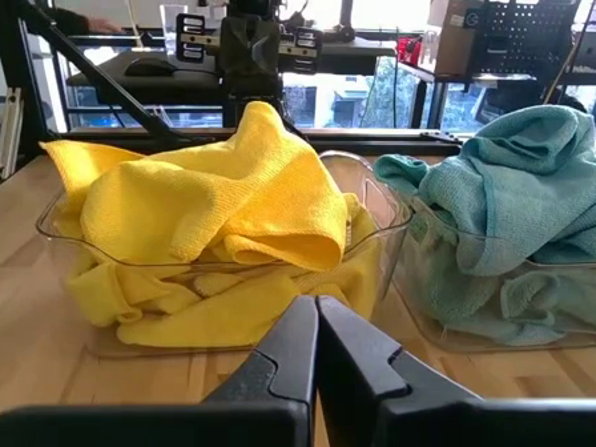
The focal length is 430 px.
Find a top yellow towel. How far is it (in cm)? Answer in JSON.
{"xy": [238, 198], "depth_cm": 27.6}
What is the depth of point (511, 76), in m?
2.253
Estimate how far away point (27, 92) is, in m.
0.669
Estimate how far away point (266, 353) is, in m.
0.074
